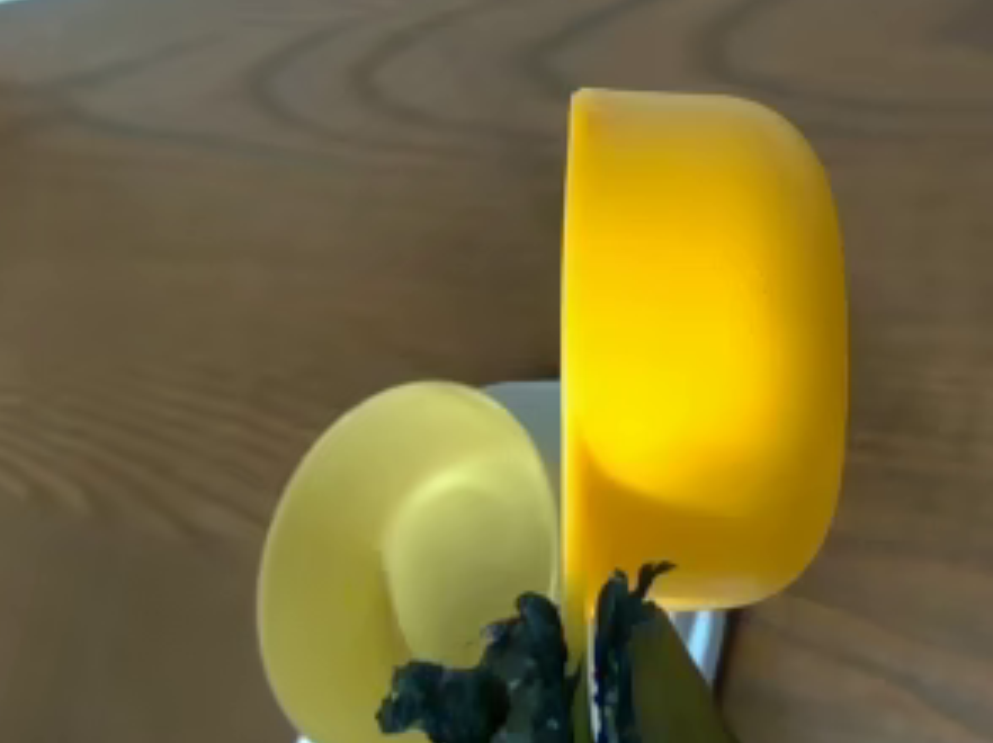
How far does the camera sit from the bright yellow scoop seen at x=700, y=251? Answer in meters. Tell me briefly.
I'd estimate 0.111 m.
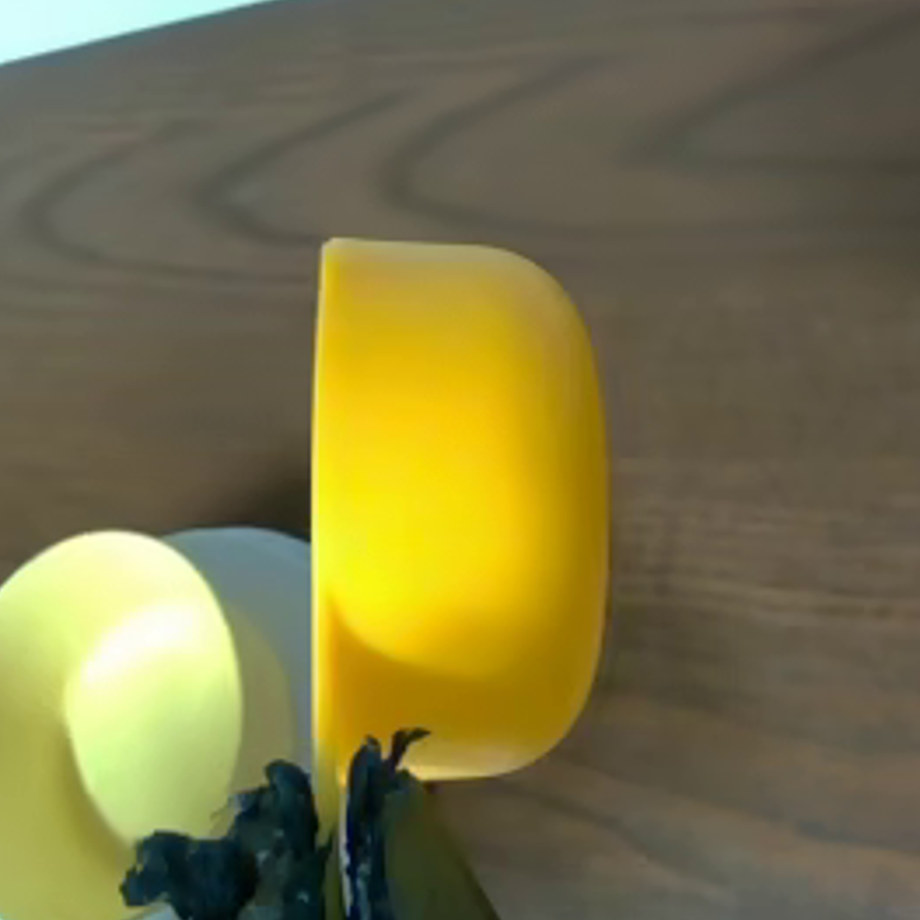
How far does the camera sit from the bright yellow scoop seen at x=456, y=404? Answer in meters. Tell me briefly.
I'd estimate 0.110 m.
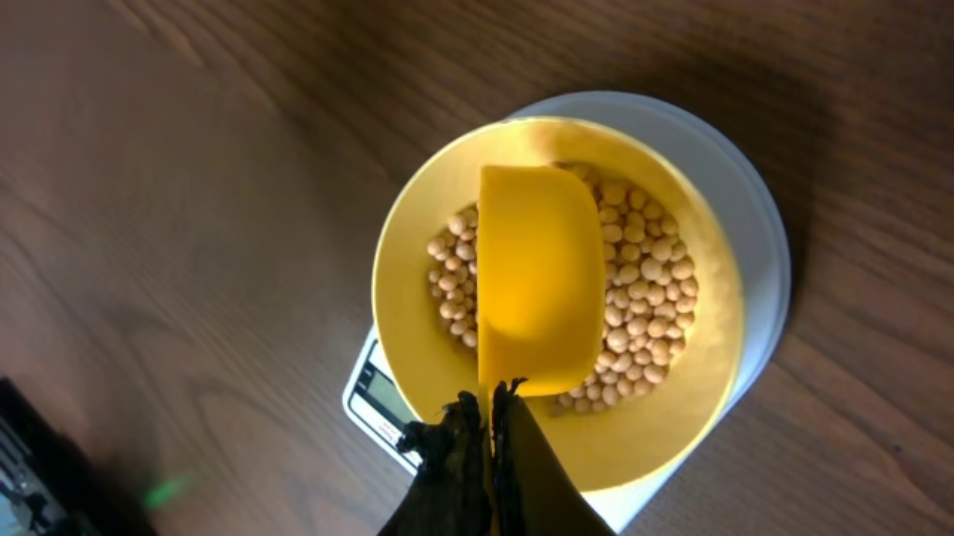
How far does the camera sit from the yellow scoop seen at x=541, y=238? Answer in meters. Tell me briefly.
I'd estimate 0.119 m.
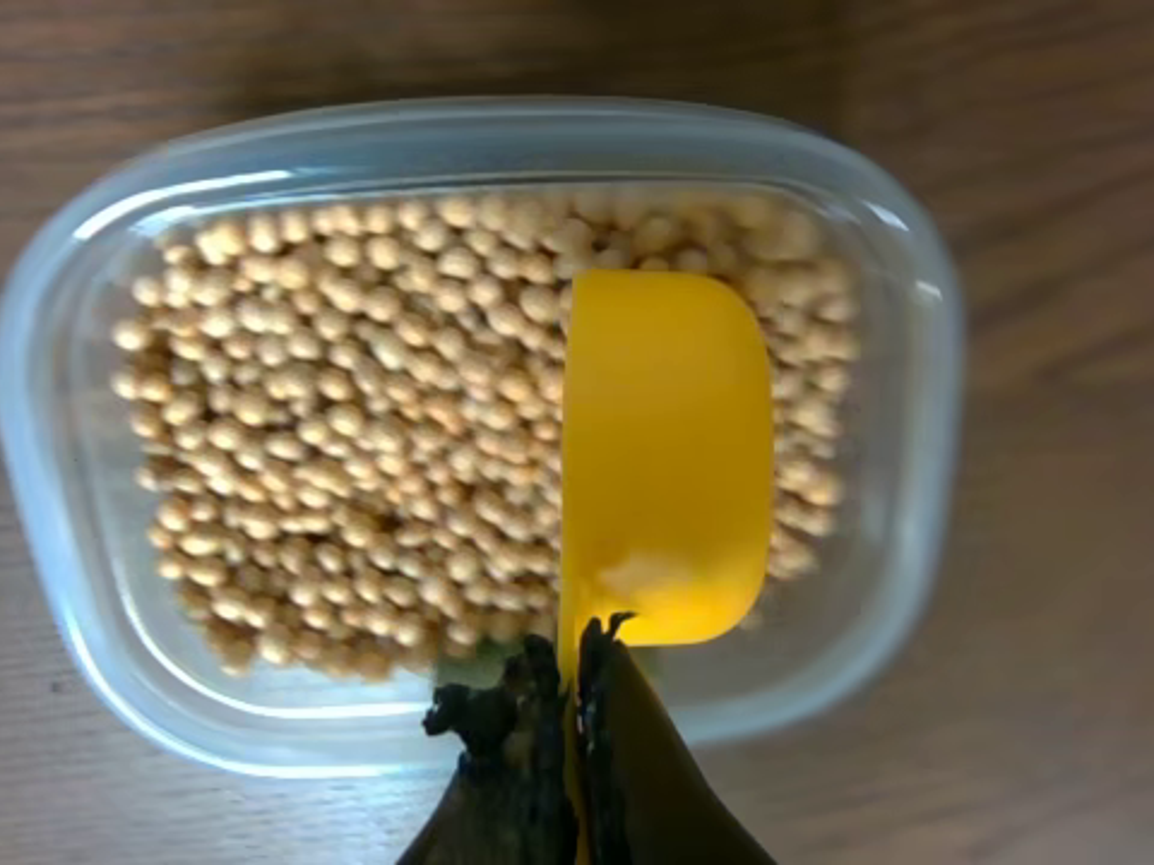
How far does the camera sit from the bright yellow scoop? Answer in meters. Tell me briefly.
I'd estimate 0.113 m.
